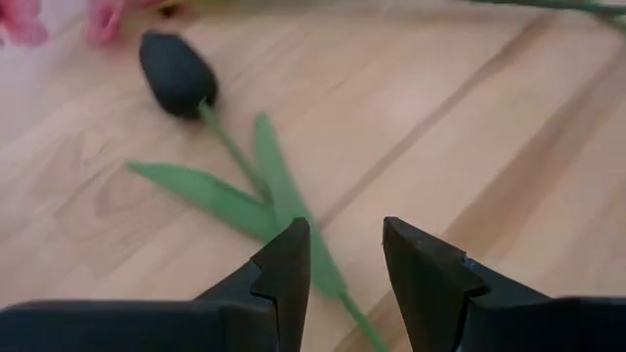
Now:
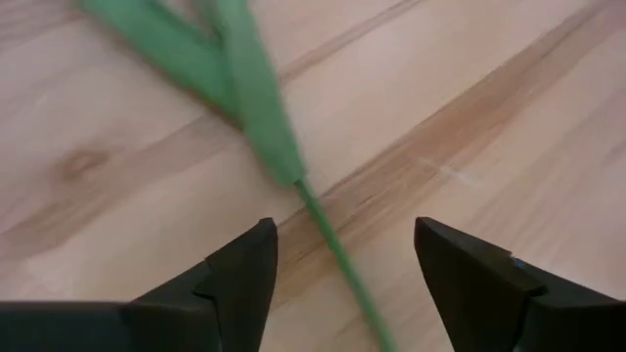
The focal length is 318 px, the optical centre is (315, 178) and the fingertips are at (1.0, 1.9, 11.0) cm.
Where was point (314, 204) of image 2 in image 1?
[364, 320]
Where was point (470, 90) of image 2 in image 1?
[490, 185]
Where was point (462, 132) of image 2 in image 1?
[493, 223]
